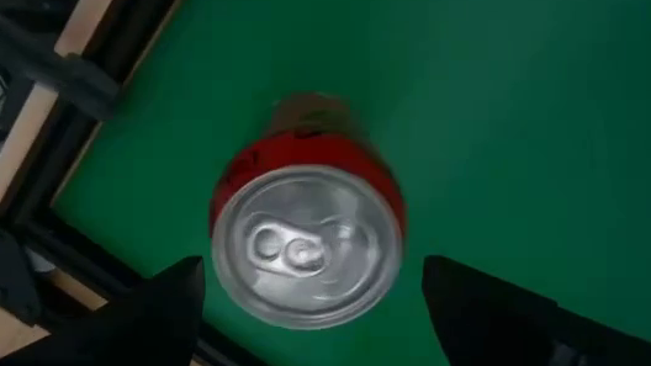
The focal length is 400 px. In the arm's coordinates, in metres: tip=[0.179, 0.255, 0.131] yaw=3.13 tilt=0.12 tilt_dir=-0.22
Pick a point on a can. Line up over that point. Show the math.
Can: pixel (308, 217)
Where the gripper would land: (312, 262)
Offset right in the image ≈ -0.001 m
Offset up in the image ≈ 0.014 m
Image right, in the arm's axes = (cos(yaw), sin(yaw)) = (cos(3.13), sin(3.13)) = (-1.000, 0.012)
Image up, in the arm's axes = (-sin(yaw), cos(yaw)) = (-0.012, -1.000)
Move = offset right × image right + offset up × image up = -0.001 × (-1.000, 0.012) + 0.014 × (-0.012, -1.000) = (0.001, -0.014) m
Target = tip + move = (0.179, 0.255) + (0.001, -0.014) = (0.180, 0.241) m
Length of the move = √(0.001² + (-0.014)²) = 0.014 m
Lined up before the move (within 0.02 m)? 0.014 < 0.02, so yes
